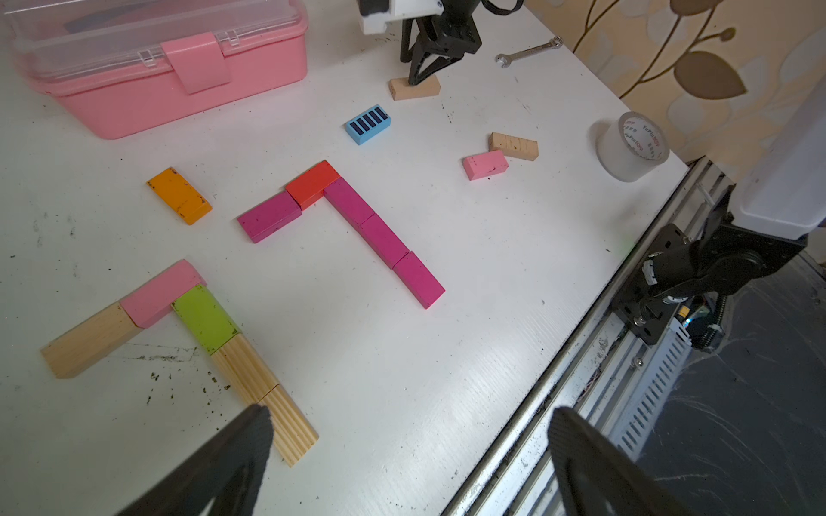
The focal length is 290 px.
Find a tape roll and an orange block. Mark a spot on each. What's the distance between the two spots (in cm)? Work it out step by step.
Tape roll: at (629, 164), depth ≈ 44.4 cm
Orange block: at (167, 183), depth ≈ 30.0 cm
Offset in the image plane ≈ 59.3 cm
Depth offset = 44.4 − 30.0 = 14.4 cm
Total distance = √(offset in the image plane² + depth offset²) = √(59.3² + 14.4²) = 61.0 cm
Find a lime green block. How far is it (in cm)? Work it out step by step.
Pixel: (204, 317)
Edge pixels: (185, 293), (225, 343)
Span in the image = √((225 − 185)² + (343 − 293)²) = 64 px
True span ≈ 5.9 cm
Distance from the camera = focal length × true span ÷ span in the image = 290 × 5.9 ÷ 64 = 26.7 cm
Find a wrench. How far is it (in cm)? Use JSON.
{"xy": [506, 58], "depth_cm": 49.8}
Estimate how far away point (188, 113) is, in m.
0.339
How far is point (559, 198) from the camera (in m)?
0.427
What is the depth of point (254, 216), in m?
0.309
